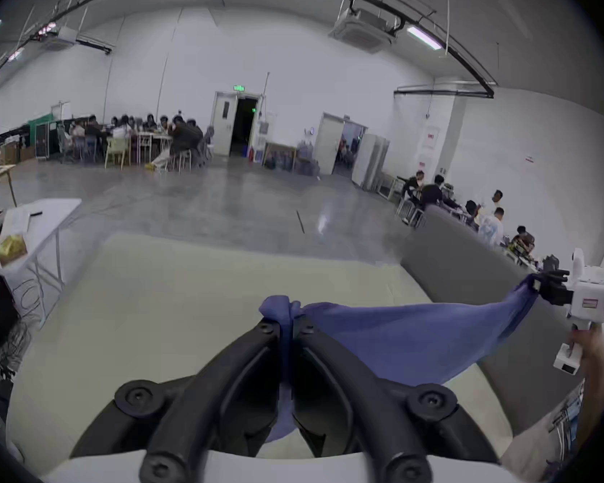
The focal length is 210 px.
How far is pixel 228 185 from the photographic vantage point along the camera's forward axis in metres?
3.590

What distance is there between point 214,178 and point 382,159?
510.6 centimetres

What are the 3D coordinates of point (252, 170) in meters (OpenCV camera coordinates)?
(-1.318, -1.899, 5.145)

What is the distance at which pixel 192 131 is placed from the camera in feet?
11.542

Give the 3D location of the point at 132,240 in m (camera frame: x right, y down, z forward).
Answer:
(-0.952, 0.012, 0.892)

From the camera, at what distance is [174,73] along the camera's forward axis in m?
4.100

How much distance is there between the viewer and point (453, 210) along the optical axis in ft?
12.482

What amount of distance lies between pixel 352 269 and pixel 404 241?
260.0 centimetres

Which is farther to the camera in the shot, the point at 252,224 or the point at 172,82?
the point at 172,82

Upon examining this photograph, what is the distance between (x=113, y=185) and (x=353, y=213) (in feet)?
14.764

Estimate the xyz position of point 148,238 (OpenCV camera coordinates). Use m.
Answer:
(-0.874, -0.006, 0.958)

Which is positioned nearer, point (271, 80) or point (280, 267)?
point (280, 267)

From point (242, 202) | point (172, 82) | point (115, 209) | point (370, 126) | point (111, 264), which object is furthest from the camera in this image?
point (370, 126)

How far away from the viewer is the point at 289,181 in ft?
16.024

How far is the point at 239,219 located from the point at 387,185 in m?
6.285

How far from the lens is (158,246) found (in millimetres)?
932

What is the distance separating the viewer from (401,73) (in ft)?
17.514

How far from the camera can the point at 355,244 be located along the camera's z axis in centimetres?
276.0

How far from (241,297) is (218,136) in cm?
651.3

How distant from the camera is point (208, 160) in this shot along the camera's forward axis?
5.160 metres

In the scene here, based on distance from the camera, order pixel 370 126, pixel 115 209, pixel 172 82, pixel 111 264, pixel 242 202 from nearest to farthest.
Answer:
pixel 111 264
pixel 115 209
pixel 242 202
pixel 172 82
pixel 370 126

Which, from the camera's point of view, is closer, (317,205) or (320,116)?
(317,205)

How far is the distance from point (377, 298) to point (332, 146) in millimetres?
6570
